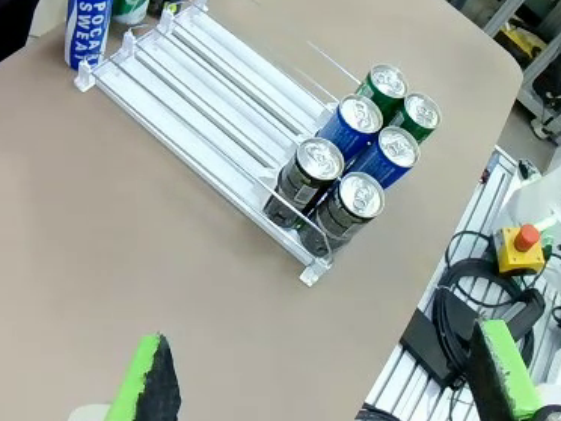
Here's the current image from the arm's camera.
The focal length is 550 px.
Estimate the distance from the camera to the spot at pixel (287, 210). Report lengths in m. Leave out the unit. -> 0.605
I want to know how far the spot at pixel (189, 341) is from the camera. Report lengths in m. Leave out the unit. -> 0.547
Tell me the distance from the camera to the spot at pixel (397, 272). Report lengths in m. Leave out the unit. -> 0.679
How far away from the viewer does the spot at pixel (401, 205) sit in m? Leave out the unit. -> 0.730
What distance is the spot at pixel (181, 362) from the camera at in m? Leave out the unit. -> 0.534
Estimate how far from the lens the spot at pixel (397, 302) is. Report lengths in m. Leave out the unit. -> 0.658
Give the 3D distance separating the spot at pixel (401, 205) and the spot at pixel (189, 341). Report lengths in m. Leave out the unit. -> 0.347
